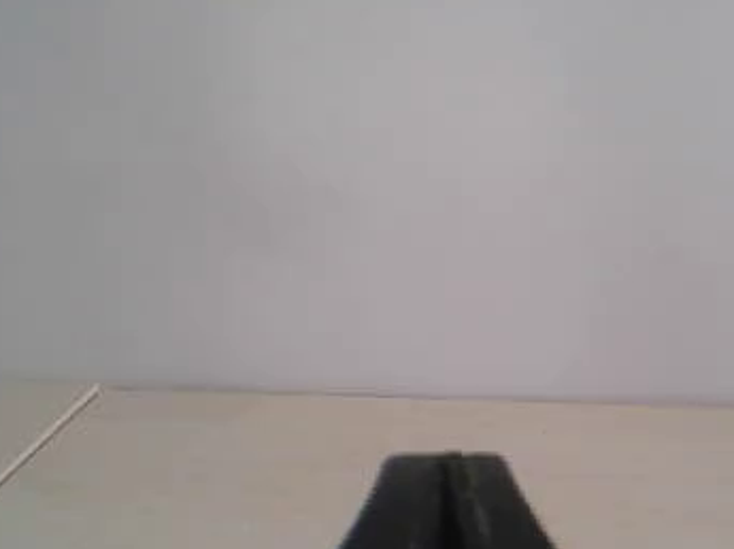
### What distance separates pixel 311,201 from the camera?
~69.9 centimetres.

### Give an estimate of the distance between pixel 54,111 and pixel 311,201.
~17.9 centimetres.

### What's the distance between pixel 501,252 and pixel 407,394?
~12.9 centimetres.

### Could you estimate how far pixel 501,252 is from the camera?
~68.6 centimetres.

### Let me know the depth of pixel 60,343.
~78.1 centimetres.

### Estimate how far from the lens pixel 264,169 is.
~69.7 centimetres.

### What is the direct line distance between pixel 264,169 and pixel 98,201?
~12.1 centimetres.

### Find the depth of pixel 407,394.
~74.1 centimetres.

